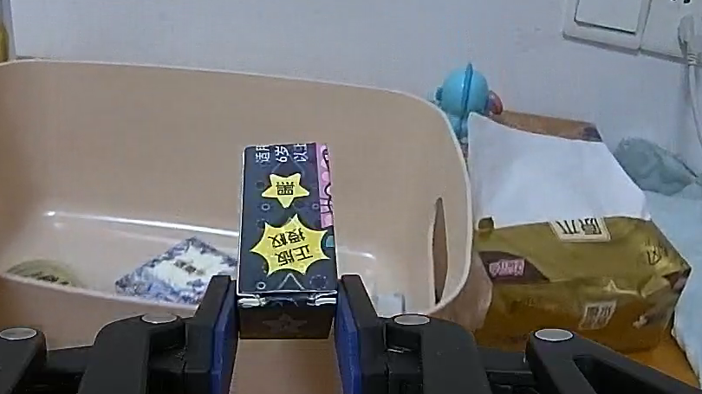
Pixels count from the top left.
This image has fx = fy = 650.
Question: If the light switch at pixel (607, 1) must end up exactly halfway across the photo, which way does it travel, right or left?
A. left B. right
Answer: A

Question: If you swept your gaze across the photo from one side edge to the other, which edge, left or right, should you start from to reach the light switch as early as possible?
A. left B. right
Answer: B

